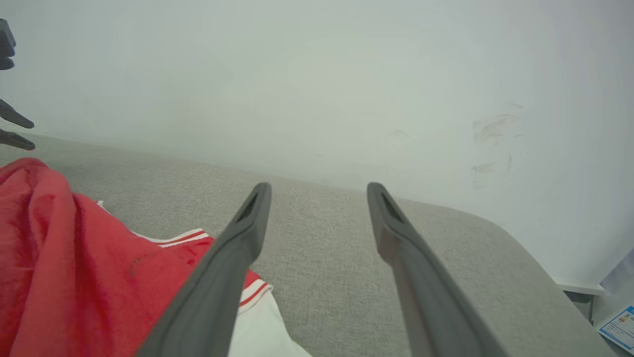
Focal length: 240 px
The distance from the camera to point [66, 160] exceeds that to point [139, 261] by seven inches.
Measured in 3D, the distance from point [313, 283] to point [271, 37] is eighteen inches.
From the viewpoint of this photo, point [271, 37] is nineteen inches away.
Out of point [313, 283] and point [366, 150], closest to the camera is point [313, 283].
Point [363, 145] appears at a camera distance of twenty-two inches.
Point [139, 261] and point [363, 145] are nineteen inches apart.
